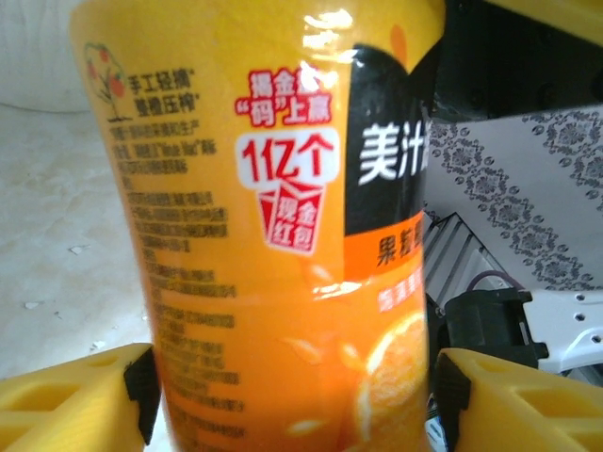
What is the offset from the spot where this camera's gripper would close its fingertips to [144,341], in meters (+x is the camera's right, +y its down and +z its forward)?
(-0.120, 0.055, 0.199)

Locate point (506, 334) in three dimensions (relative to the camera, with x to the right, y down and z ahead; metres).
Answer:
(0.178, 0.089, 0.310)

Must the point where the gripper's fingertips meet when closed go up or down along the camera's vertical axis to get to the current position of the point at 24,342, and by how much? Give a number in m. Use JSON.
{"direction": "down", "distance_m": 0.043}

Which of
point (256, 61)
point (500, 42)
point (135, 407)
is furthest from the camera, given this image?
point (500, 42)

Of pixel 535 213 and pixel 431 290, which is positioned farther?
pixel 535 213

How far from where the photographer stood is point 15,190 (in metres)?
0.291

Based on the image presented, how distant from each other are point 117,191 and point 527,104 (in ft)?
1.068

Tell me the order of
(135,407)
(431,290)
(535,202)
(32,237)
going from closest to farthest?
(135,407) < (32,237) < (431,290) < (535,202)

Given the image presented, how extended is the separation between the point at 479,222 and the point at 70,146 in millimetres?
598

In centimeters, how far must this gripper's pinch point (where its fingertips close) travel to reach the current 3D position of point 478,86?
9.8

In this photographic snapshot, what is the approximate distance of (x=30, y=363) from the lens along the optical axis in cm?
24.8

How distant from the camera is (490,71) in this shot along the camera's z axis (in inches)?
4.38

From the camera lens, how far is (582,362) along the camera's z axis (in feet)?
0.942

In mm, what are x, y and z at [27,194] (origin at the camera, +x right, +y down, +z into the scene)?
(-215, -28, 295)

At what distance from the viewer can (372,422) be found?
7.3cm

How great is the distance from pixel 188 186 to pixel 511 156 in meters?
0.608

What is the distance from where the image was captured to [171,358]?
0.076 meters

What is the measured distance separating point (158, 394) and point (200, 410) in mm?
24

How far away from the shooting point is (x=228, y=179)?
59mm

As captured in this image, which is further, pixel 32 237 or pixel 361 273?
pixel 32 237

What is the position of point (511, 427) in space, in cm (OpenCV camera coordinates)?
(3.7, 3.4, 6.3)

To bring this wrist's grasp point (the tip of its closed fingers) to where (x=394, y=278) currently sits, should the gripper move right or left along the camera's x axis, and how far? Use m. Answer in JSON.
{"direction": "right", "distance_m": 0.019}

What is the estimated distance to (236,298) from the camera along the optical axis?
65 mm

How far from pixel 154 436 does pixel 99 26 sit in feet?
0.943

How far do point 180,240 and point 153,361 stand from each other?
0.133ft

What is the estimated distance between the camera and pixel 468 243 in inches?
24.62
